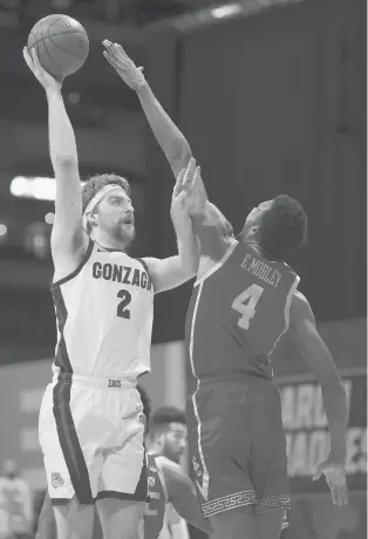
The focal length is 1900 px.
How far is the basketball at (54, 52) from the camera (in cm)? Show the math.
Edges: (39, 19), (79, 69)
Physical size ≈ 28.2 cm
Size in the image = √((79 - 39)² + (69 - 19)²) = 64 px
Distance from the camera = focal length × physical size / size in the image = 1900 × 28.2 / 64 = 837.2 cm
